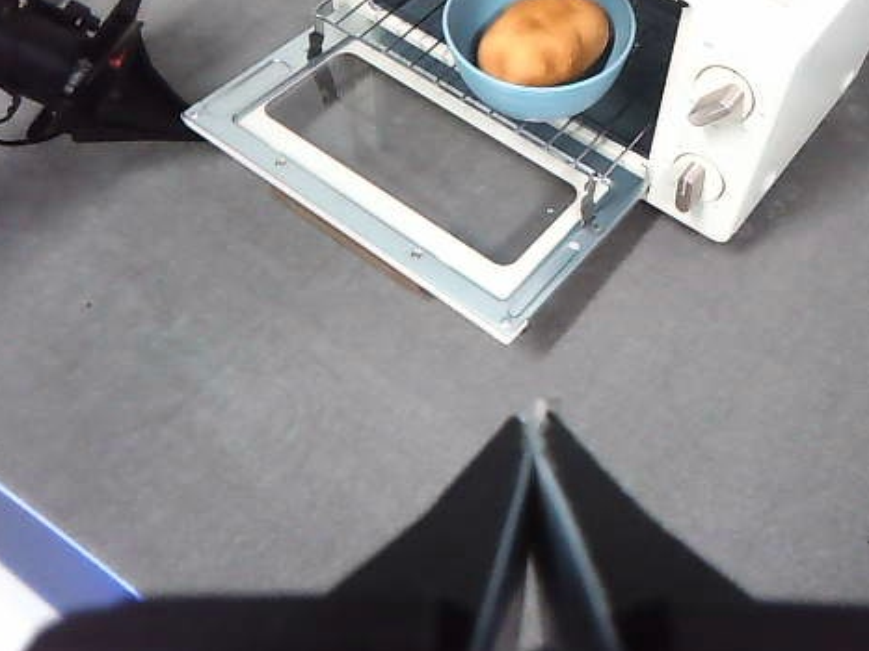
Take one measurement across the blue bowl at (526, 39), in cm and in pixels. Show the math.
Real size ≈ 11.9 cm
Endpoints: (445, 39), (633, 39)
Size in the image = 633 − 445 = 188 px
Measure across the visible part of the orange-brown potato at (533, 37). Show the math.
Real size ≈ 7.9 cm
Endpoints: (482, 37), (607, 37)
Size in the image = 607 − 482 = 125 px
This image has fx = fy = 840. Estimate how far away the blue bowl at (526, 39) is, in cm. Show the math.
Depth = focal length × real size / size in the image = 840 × 11.9 / 188 = 53.2 cm
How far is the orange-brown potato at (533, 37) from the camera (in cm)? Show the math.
Depth = focal length × real size / size in the image = 840 × 7.9 / 125 = 53.1 cm
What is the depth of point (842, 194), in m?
0.638
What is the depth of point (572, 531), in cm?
9.2
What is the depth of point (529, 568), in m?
0.120
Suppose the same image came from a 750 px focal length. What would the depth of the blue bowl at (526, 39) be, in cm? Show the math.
Depth = focal length × real size / size in the image = 750 × 11.9 / 188 = 47.5 cm
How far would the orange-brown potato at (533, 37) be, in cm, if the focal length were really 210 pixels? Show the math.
Depth = focal length × real size / size in the image = 210 × 7.9 / 125 = 13.3 cm
